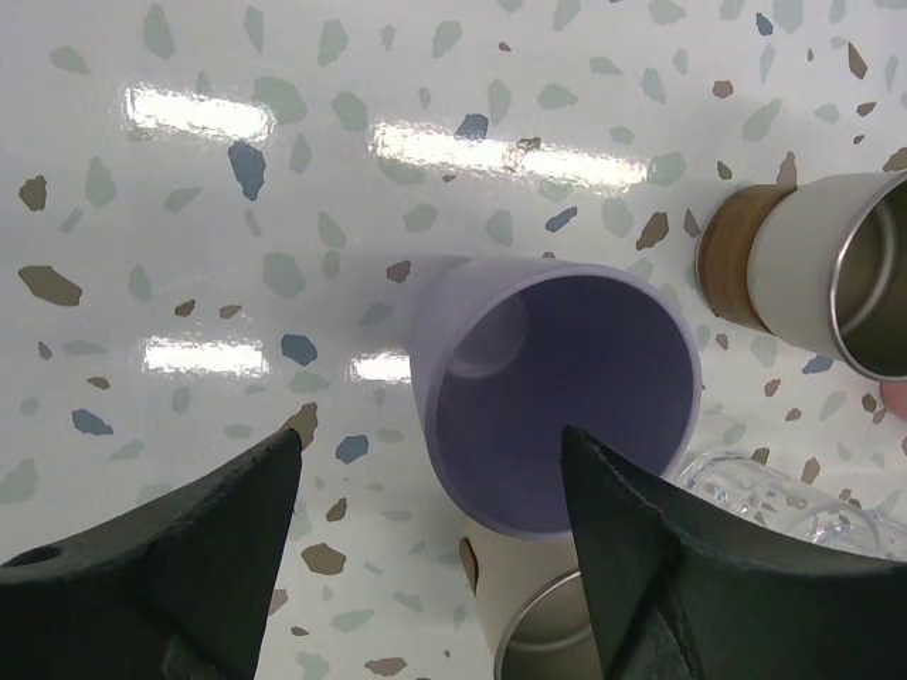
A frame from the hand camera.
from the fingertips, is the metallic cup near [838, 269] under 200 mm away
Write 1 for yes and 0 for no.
1
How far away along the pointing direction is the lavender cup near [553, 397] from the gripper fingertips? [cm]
4.7 cm ahead.
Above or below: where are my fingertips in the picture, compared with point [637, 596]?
The fingertips appear above point [637, 596] in the picture.
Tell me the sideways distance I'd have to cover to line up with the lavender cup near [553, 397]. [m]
Should be 0.044 m to the right.
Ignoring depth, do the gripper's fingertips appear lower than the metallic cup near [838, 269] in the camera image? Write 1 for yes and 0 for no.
1.
